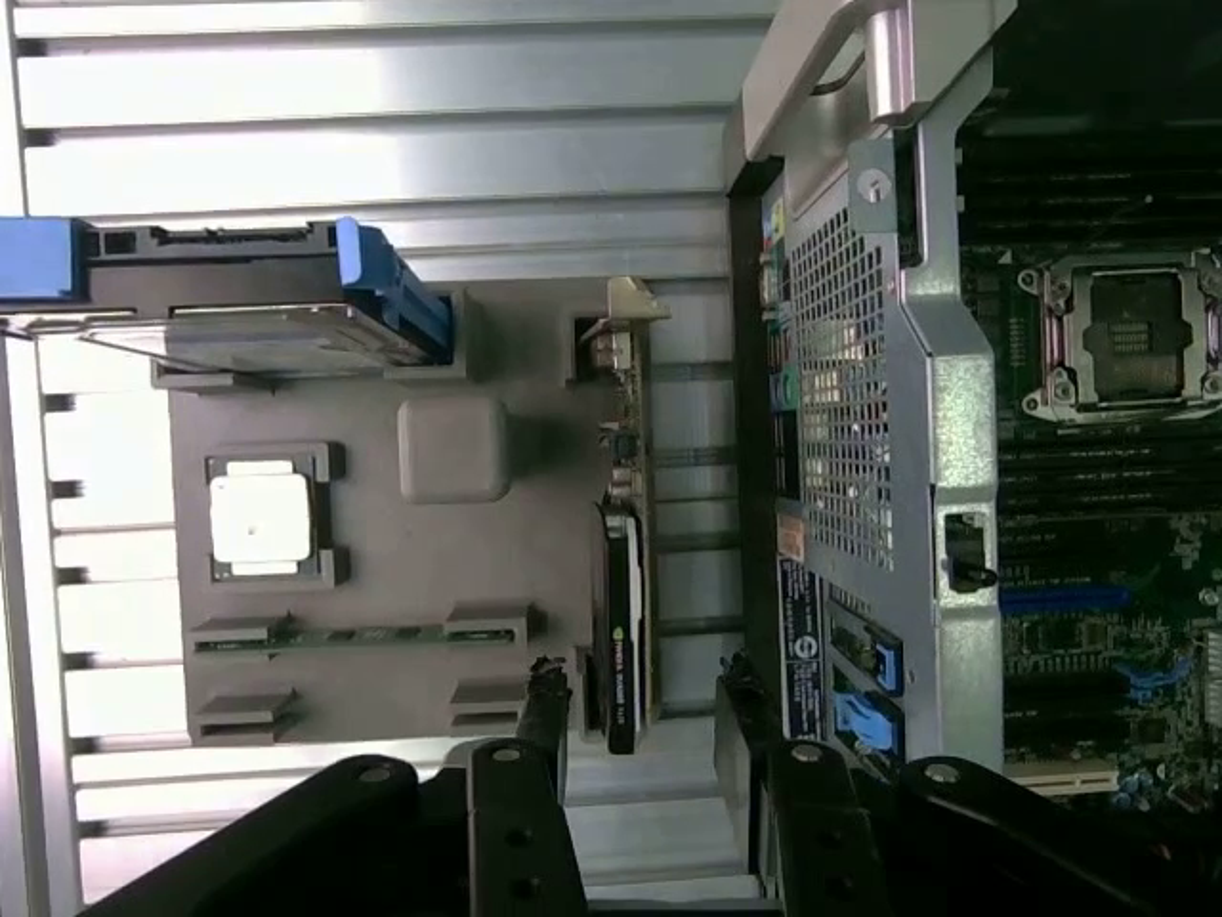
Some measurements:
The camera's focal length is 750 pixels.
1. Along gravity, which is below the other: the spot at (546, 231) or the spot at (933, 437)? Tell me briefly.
The one that's lower is the spot at (546, 231).
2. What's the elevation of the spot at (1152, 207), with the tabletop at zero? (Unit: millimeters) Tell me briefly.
Measured up from the tabletop, the spot at (1152, 207) is at 19 mm.
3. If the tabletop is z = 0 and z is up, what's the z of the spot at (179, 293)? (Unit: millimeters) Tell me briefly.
Measured up from the tabletop, the spot at (179, 293) is at 154 mm.
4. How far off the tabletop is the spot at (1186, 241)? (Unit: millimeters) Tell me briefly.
Relative to the tabletop, the height of the spot at (1186, 241) is 19 mm.
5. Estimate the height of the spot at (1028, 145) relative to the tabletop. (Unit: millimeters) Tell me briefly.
Measured up from the tabletop, the spot at (1028, 145) is at 20 mm.
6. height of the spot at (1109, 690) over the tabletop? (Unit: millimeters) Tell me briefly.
Relative to the tabletop, the height of the spot at (1109, 690) is 17 mm.
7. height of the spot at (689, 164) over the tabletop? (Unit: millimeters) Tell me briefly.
The spot at (689, 164) is 0 mm above the tabletop.
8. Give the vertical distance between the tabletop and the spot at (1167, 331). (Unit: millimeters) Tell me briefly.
Measured up from the tabletop, the spot at (1167, 331) is at 20 mm.
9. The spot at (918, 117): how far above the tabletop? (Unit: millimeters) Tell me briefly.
Relative to the tabletop, the height of the spot at (918, 117) is 155 mm.
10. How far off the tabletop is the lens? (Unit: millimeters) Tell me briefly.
The lens's height over the tabletop is 349 mm.
